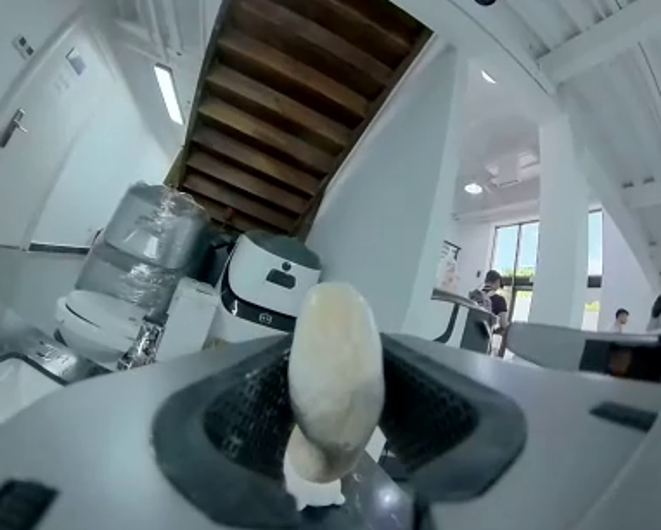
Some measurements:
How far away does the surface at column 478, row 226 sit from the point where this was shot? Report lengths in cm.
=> roughly 685.1cm
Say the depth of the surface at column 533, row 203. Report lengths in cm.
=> roughly 624.8cm
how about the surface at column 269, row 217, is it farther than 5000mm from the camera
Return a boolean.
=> false
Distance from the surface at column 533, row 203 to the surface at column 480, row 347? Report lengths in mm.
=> roughly 7320mm
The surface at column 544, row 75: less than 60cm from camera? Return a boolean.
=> false
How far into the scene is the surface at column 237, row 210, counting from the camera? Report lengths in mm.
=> roughly 2339mm
